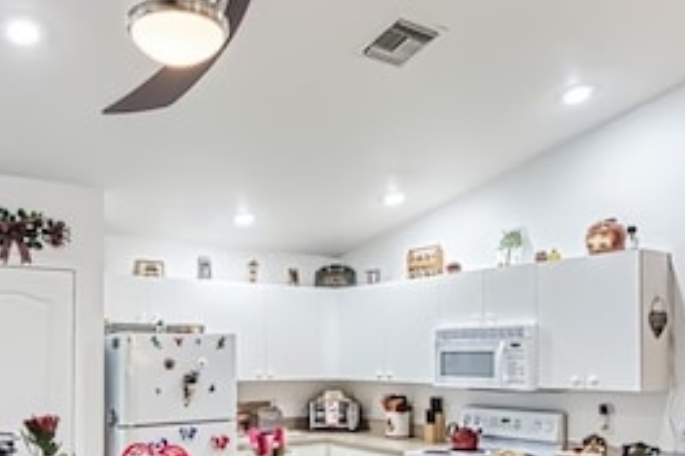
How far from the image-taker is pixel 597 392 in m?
4.54

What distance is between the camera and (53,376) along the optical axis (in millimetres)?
4157

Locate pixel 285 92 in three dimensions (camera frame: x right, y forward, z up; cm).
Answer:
(-31, 383, 66)

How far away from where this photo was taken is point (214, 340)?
494cm

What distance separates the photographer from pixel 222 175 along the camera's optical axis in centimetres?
465

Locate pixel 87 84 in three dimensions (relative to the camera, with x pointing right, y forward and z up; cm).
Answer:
(-121, 348, 66)

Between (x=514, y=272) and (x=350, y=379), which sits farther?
(x=350, y=379)

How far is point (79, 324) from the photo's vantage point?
430cm

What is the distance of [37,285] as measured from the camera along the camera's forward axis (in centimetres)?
419

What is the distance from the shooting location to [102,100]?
3639 mm

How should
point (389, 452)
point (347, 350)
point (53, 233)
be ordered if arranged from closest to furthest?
point (53, 233), point (389, 452), point (347, 350)

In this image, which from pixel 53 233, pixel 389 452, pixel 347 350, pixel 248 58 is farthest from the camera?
pixel 347 350

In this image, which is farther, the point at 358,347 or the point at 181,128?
the point at 358,347

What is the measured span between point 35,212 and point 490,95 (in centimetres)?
264

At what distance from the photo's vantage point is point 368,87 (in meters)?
3.90

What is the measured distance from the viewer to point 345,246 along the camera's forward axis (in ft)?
21.0

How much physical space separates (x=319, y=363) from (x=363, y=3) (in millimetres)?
3483

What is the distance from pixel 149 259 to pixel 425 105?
2.50m

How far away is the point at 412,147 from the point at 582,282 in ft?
4.11

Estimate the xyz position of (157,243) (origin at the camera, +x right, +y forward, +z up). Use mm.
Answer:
(-1440, 5626, -131)

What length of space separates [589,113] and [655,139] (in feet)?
1.24

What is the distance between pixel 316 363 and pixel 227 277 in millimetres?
1013

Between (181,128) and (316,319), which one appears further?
(316,319)
